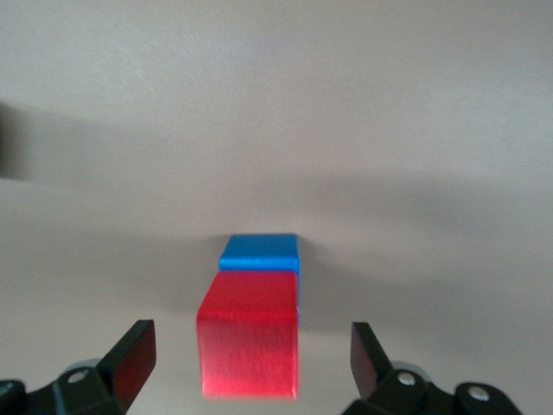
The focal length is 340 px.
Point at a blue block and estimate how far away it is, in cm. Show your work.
Location: (257, 251)
Opposite edges: (225, 249), (298, 255)
Span in pixels = √((298 - 225)² + (255 - 249)²) = 73 px
Real span ≈ 4.9 cm
Depth = focal length · real span / span in pixels = 340 · 4.9 / 73 = 22.8 cm
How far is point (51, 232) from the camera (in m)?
0.252
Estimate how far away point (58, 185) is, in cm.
24.4
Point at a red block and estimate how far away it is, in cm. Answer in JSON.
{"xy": [246, 319], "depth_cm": 15.3}
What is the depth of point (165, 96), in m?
0.228
